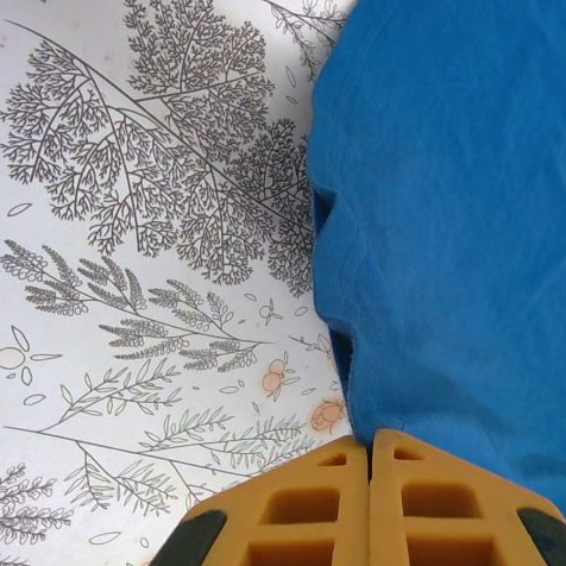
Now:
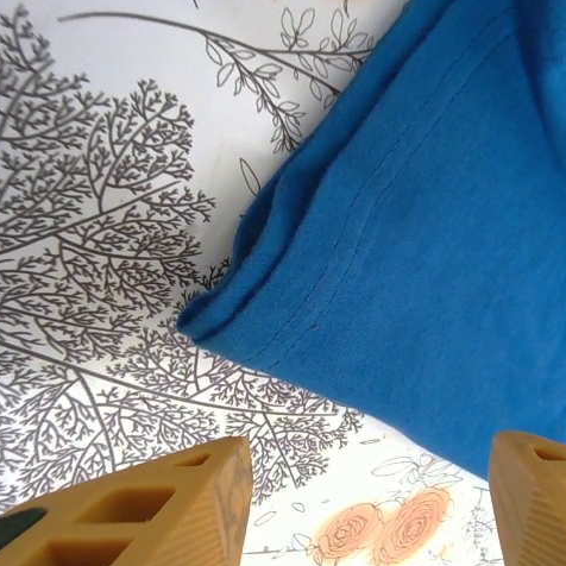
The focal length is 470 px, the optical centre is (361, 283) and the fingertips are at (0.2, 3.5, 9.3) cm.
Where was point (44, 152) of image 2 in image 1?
[207, 48]
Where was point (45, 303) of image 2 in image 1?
[200, 123]
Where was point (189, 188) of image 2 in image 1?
[264, 76]
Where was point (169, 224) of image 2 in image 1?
[254, 93]
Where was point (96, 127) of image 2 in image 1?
[227, 40]
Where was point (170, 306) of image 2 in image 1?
[253, 140]
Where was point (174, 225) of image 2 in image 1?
[256, 94]
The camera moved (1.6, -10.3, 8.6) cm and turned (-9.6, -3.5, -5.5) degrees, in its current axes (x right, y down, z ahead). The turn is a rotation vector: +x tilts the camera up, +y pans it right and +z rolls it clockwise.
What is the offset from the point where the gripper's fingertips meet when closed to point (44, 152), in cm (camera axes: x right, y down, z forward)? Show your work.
Same point in image 1: (207, 48)
Lens distortion: small
Without the rotation = (207, 48) rotated by (9.6, 3.5, 5.5) degrees = (252, -69)
Disparity in y = -69 - 152 = -221 px
Pixels from centre = -69 - 283 = -352 px
Depth = (focal length * move down - pixels from centre * move ahead) / disparity = (470 * (-10.3) - (-352) * 8.6) / (-221) = (-4841 - (-3027.2)) / (-221) = -1813.8 / (-221) = 8.2 cm
Right of the camera = (x - centre x) * depth / focal length = (44 - 361) * 8.2 / 470 = -5.5 cm
Down from the camera = (y - centre y) * depth / focal length = (152 - 283) * 8.2 / 470 = -2.3 cm
Offset = (right, down, depth) - fingertips = (-5.5, -2.3, 8.2) - (0.2, 3.5, 9.3) = (-5.7, -5.8, -1.1) cm
Between the fingers? no
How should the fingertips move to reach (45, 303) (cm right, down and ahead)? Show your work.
Same point in image 1: (200, 123)
Lens distortion: small
Without the rotation = (200, 123) rotated by (9.6, 3.5, 5.5) degrees = (241, 18)
Disparity in y = 18 - 303 = -285 px
Pixels from centre = 18 - 283 = -265 px
Depth = (focal length * move down - pixels from centre * move ahead) / disparity = (470 * (-10.3) - (-265) * 8.6) / (-285) = (-4841 - (-2279)) / (-285) = -2562 / (-285) = 9.0 cm
Right of the camera = (x - centre x) * depth / focal length = (45 - 361) * 9.0 / 470 = -6.1 cm
Down from the camera = (y - centre y) * depth / focal length = (303 - 283) * 9.0 / 470 = 0.4 cm
Offset = (right, down, depth) - fingertips = (-6.1, 0.4, 9.0) - (0.2, 3.5, 9.3) = (-6.3, -3.1, -0.3) cm
Between the fingers? no
